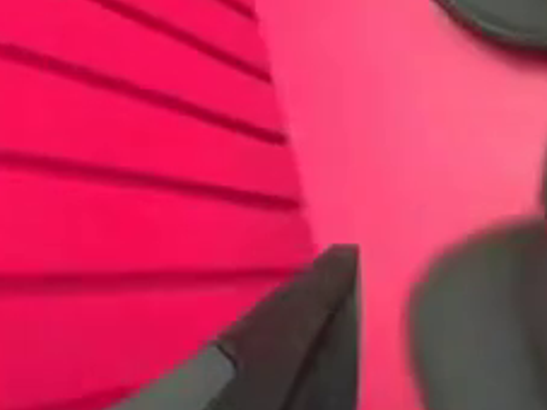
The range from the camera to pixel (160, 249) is 25 cm.
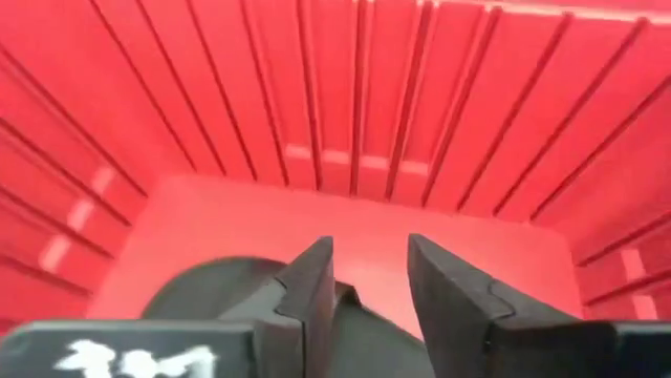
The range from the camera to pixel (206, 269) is 27 cm.
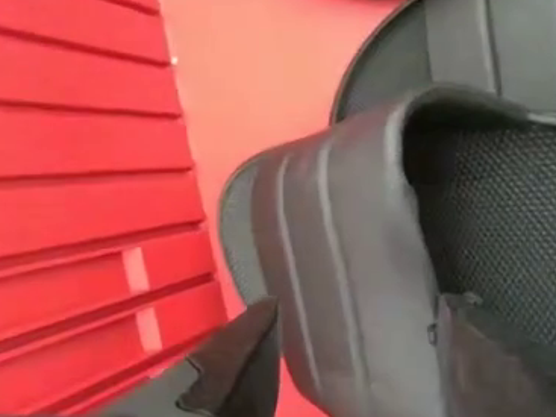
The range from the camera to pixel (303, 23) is 25 cm.
